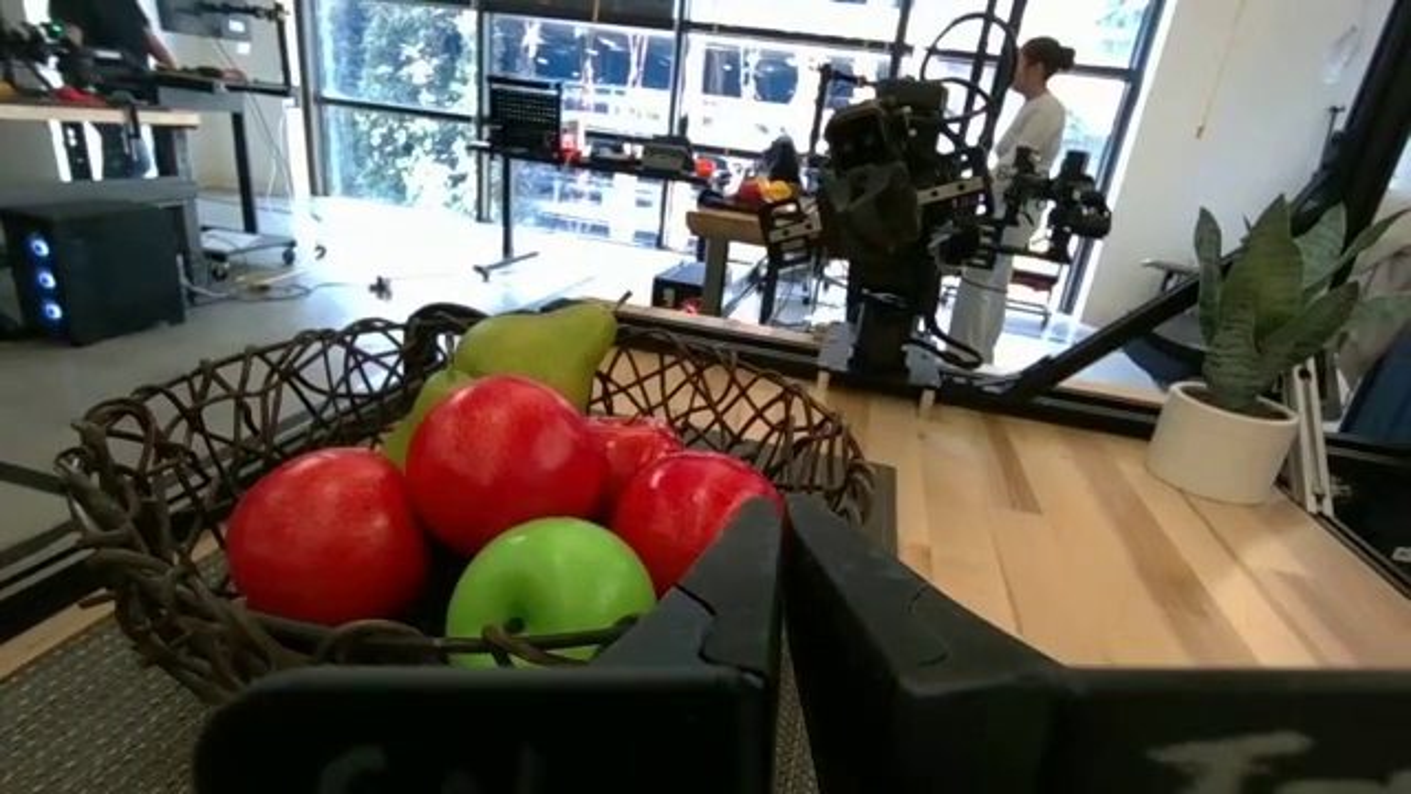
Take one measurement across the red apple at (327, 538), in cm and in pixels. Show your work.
True span ≈ 7.3 cm
Edges: (227, 553), (414, 525)
Span in pixels = √((414 - 227)² + (553 - 525)²) = 189 px
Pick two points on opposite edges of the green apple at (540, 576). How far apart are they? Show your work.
True span ≈ 7.0 cm
Edges: (462, 579), (647, 573)
Span in pixels = √((647 - 462)² + (579 - 573)²) = 185 px
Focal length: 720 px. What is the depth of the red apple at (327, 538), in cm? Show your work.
Distance = focal length · true span / span in pixels = 720 · 7.3 / 189 = 27.8 cm
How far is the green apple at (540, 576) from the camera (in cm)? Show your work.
Distance = focal length · true span / span in pixels = 720 · 7.0 / 185 = 27.2 cm
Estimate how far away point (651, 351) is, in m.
0.743
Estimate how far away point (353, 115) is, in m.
4.438
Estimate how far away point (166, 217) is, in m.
2.910
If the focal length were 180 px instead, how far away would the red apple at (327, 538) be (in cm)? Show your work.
Distance = focal length · true span / span in pixels = 180 · 7.3 / 189 = 7.0 cm
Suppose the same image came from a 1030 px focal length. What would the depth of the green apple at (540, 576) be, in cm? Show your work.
Distance = focal length · true span / span in pixels = 1030 · 7.0 / 185 = 39.0 cm
